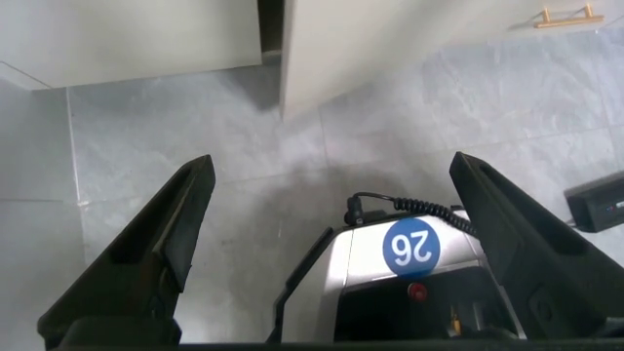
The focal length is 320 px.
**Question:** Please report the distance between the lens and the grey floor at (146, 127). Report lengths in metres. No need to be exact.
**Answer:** 0.70 metres

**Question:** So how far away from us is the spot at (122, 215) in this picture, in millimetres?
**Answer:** 681 millimetres

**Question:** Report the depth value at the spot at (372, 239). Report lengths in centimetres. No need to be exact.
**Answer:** 51 centimetres

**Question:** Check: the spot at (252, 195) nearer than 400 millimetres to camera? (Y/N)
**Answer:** N

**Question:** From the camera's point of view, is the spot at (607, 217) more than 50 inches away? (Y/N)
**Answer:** N

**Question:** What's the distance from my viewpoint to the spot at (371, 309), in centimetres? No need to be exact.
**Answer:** 50 centimetres

